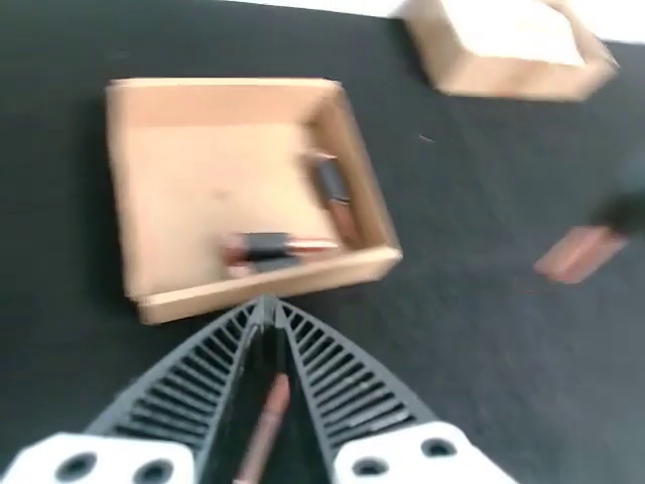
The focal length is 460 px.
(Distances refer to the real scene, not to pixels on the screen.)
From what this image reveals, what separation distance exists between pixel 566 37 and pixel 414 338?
1.088 ft

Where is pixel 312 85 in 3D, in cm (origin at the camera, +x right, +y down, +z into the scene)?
(0.1, -10.4, 32.0)

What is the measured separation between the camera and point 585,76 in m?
0.45

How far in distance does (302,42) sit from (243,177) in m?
0.15

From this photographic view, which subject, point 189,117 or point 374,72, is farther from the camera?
point 374,72

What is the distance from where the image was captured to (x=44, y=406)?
9.15 inches

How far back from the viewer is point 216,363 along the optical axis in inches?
3.96

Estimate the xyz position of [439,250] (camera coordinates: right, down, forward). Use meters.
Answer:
(0.094, 0.011, 0.335)

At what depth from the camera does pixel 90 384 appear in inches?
9.55

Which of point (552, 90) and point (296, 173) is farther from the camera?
point (552, 90)

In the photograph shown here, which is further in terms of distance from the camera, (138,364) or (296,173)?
(296,173)

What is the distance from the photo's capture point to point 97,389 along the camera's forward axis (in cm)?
24.2

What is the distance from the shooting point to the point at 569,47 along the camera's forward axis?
426 mm

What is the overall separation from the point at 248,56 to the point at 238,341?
0.31 meters

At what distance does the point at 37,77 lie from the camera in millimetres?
304

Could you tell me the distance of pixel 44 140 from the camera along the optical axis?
28.7 cm

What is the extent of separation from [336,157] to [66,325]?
203 mm

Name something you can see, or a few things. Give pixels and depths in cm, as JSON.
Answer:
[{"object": "loose bolt", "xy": [262, 428], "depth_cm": 25.0}, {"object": "table", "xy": [484, 334], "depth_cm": 31.5}, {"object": "box", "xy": [333, 273], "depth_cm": 26.7}]
